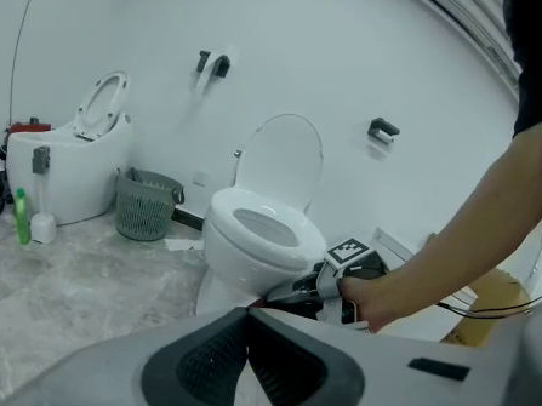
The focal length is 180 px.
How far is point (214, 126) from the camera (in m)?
1.07
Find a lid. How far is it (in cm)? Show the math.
Pixel: (279, 165)
Endpoints: (246, 143), (320, 170)
Size in the image = √((320 - 246)² + (170 - 143)²) = 79 px
Real size ≈ 34.7 cm
Depth = focal length × real size / size in the image = 180 × 34.7 / 79 = 79.1 cm
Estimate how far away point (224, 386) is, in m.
0.08
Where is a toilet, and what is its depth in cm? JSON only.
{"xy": [261, 240], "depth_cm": 32.4}
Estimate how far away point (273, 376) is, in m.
0.08
